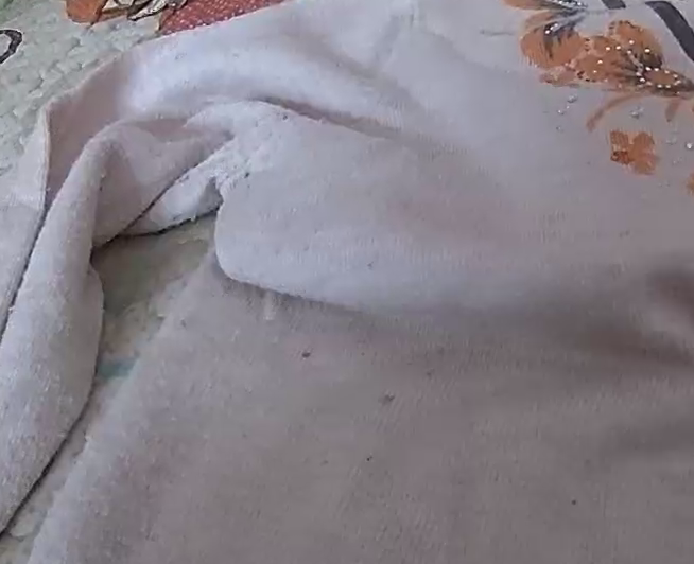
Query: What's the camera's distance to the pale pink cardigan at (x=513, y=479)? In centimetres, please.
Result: roughly 12.0 centimetres
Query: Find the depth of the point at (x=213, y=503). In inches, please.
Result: roughly 5.1 inches
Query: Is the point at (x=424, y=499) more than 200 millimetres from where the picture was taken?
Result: no
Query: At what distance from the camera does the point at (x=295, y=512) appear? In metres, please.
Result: roughly 0.124 metres
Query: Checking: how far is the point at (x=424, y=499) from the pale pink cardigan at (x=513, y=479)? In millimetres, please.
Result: roughly 18 millimetres
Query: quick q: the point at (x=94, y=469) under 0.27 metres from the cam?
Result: yes
